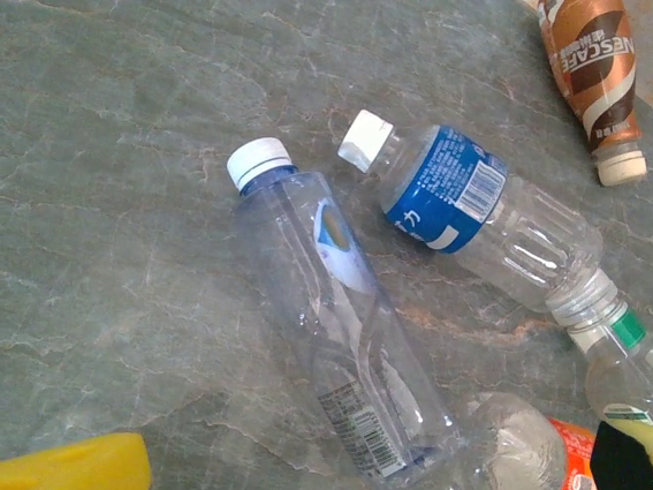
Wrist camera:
Q: Someone wants to drag the white cap at x=370, y=132 to the brown bottle at x=587, y=35. Do they drag it right or left in the picture?
A: Right.
Q: Is the blue-labelled bottle at x=387, y=414 farther from the gripper's fingertips than 21 cm, taking the shortest straight path? Answer yes or no.
A: No.
Q: On the screen, to get to the brown bottle at x=587, y=35, which vertical direction does the blue-labelled bottle at x=387, y=414 need to take?
A: Up.
Q: Does sliding the blue-labelled bottle at x=387, y=414 across to the brown bottle at x=587, y=35 bring it closer to the camera or take it farther from the camera?
A: Farther.
